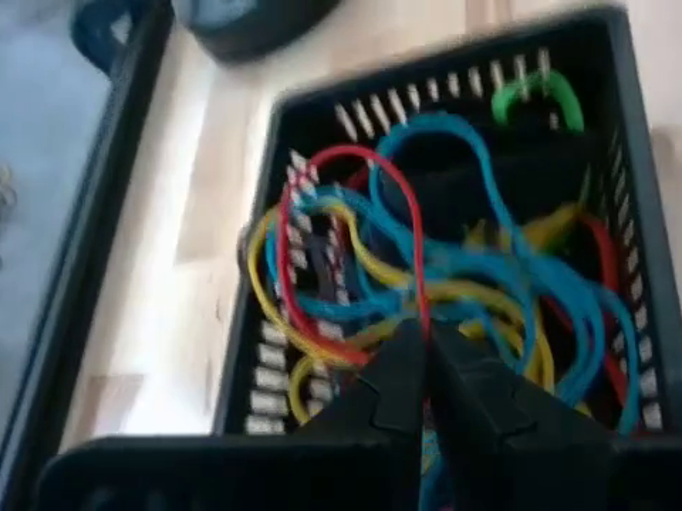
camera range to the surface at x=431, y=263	12.1cm
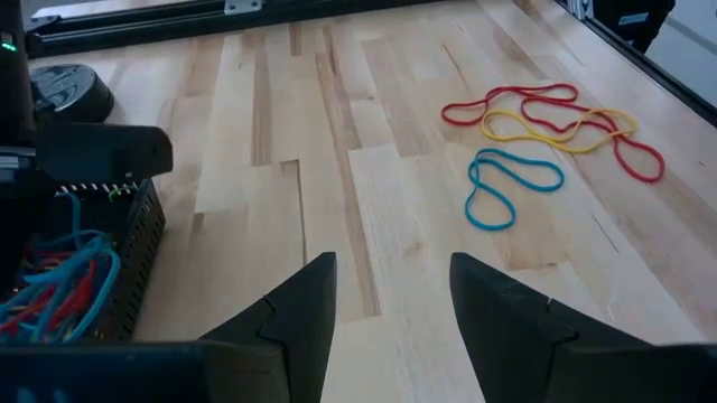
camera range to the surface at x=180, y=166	32.5cm
